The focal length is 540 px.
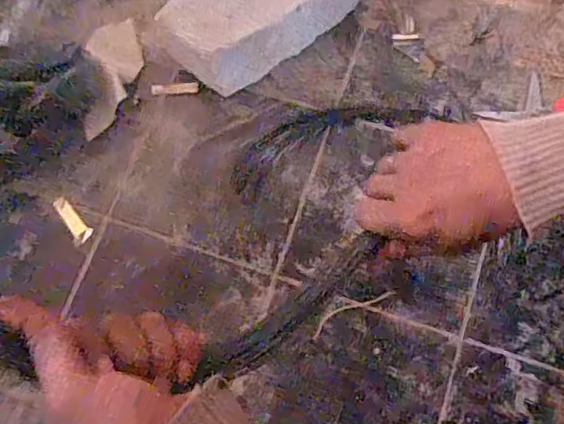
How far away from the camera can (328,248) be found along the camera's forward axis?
0.567 m

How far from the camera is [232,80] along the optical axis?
2.032 ft

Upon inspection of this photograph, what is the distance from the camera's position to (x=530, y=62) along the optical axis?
612 millimetres

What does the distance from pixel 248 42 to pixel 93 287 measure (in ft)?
1.023

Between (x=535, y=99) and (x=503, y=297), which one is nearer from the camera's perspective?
(x=503, y=297)

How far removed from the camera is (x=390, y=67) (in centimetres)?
62.7

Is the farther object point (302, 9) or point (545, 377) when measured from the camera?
point (302, 9)

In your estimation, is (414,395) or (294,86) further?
(294,86)

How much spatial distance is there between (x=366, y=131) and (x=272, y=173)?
118mm

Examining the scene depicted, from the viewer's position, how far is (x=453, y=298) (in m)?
0.543

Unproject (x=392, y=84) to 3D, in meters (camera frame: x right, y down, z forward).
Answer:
(0.129, -0.149, 0.622)

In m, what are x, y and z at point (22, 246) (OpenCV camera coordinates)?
(-0.282, 0.037, 0.592)

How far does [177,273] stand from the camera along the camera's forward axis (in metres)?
0.572

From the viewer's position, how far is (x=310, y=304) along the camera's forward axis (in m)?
0.551

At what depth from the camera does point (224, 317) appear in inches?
21.67

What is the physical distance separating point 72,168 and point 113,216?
3.00 inches

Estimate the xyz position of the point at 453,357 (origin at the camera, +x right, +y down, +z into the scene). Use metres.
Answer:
(0.171, 0.145, 0.529)

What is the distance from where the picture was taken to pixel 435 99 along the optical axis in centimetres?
61.2

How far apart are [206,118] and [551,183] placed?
39.8 cm

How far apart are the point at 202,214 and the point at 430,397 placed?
30.4cm

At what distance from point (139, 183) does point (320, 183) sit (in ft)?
0.674
